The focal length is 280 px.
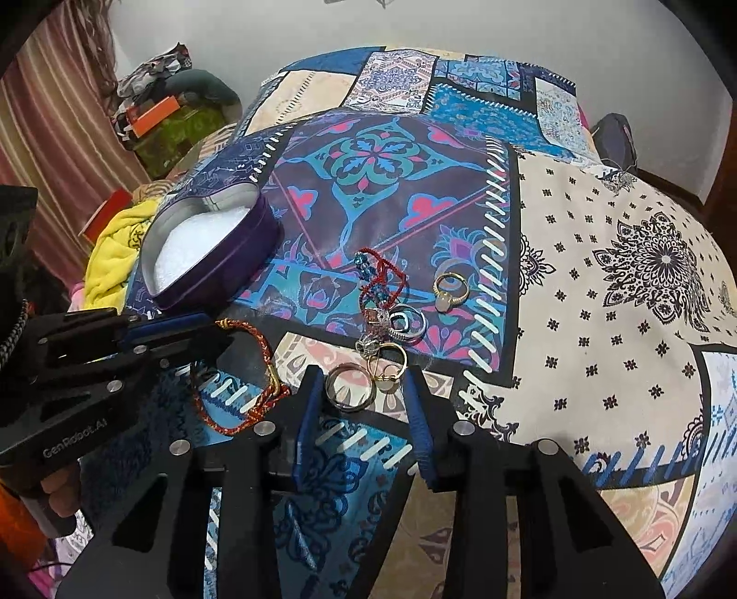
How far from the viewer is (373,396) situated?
0.119m

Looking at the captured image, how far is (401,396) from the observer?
0.117 metres

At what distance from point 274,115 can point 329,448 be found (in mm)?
589

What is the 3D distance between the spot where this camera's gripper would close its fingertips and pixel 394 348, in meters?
0.023

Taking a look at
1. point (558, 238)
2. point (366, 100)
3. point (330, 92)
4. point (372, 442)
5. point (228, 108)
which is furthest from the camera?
point (228, 108)

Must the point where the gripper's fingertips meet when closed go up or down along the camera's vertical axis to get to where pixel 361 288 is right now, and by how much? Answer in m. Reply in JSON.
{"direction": "up", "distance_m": 0.045}

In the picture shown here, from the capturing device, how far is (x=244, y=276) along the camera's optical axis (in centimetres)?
16.2

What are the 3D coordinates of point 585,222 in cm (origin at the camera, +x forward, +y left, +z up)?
(14.2, -15.5, 5.6)

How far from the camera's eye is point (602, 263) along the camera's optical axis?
129 mm

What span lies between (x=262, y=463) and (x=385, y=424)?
0.059 meters

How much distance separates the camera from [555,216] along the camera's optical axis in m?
0.146

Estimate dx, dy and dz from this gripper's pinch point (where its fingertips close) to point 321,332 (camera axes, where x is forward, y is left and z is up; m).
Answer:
(0.014, 0.020, 0.022)

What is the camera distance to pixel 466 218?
162 millimetres

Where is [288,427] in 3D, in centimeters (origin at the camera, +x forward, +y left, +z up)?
(7.7, 2.1, -3.6)

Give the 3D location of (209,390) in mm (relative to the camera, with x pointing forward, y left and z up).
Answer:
(126, 76, -44)

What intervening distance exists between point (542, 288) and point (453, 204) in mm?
76

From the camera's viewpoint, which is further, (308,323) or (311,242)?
(311,242)

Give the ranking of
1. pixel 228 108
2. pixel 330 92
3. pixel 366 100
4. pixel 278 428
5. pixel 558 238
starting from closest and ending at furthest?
pixel 278 428 → pixel 558 238 → pixel 366 100 → pixel 330 92 → pixel 228 108

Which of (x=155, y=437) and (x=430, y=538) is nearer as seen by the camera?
(x=430, y=538)

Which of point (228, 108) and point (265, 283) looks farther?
point (228, 108)

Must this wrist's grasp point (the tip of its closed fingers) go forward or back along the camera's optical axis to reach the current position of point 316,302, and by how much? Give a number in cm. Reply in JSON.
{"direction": "forward", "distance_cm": 2.5}

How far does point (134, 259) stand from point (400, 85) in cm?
61.1

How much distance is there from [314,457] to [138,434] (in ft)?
0.341

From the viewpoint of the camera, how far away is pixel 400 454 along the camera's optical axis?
0.324 ft

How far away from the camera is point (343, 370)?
0.128 meters

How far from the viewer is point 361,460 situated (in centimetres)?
9.9

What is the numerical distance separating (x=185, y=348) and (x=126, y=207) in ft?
4.073
